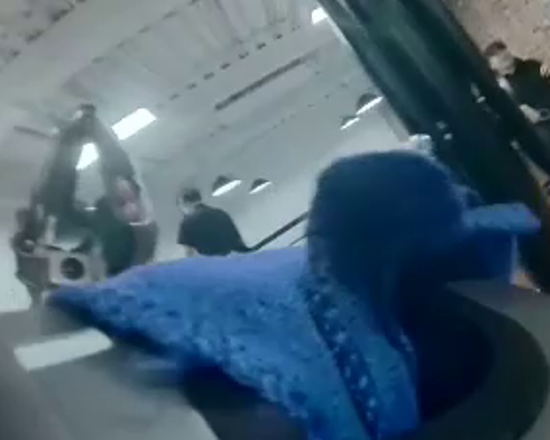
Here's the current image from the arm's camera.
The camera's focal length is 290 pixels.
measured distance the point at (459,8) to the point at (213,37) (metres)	3.12
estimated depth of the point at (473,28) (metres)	2.53
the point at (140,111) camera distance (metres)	2.41
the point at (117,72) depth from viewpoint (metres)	2.64
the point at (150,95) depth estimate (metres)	3.34
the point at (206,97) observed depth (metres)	3.69
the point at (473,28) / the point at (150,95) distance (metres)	4.17
